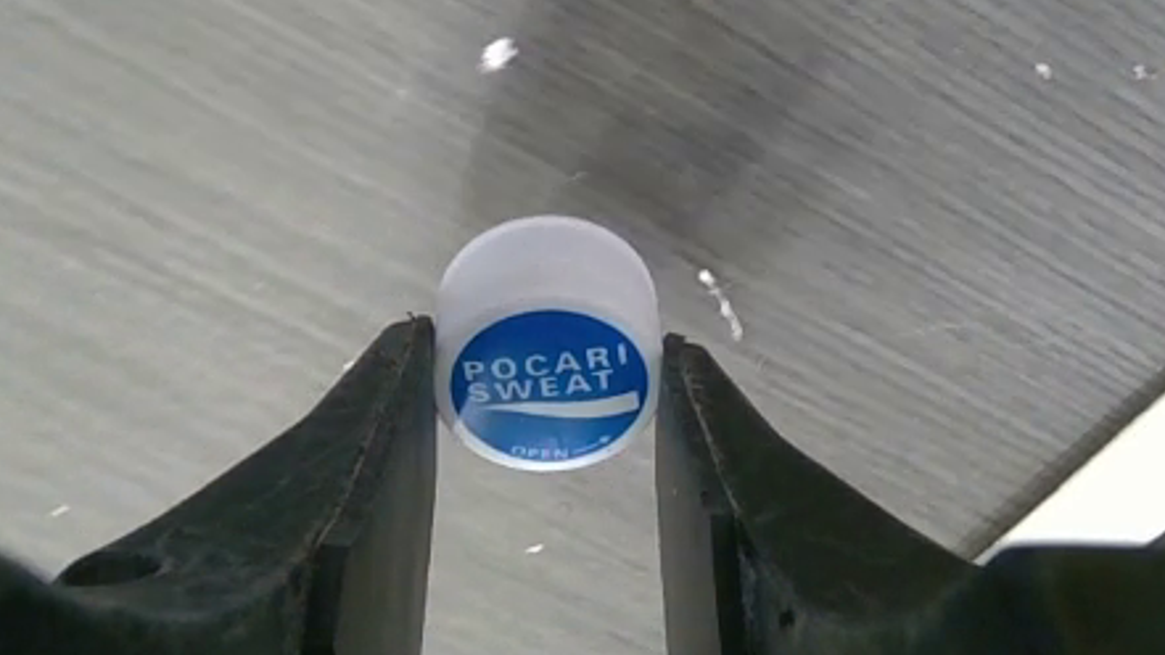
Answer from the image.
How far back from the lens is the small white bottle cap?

134 millimetres

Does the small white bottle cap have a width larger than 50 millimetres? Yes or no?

No

